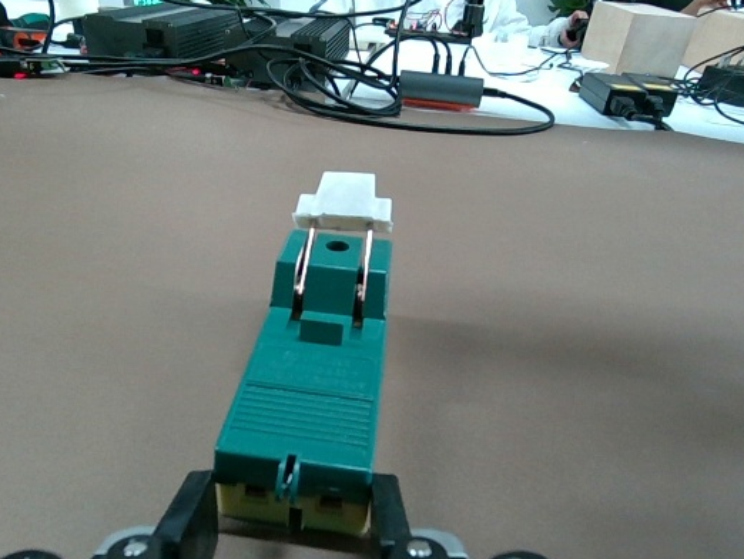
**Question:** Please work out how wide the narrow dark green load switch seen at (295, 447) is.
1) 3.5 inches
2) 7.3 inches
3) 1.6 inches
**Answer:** 3

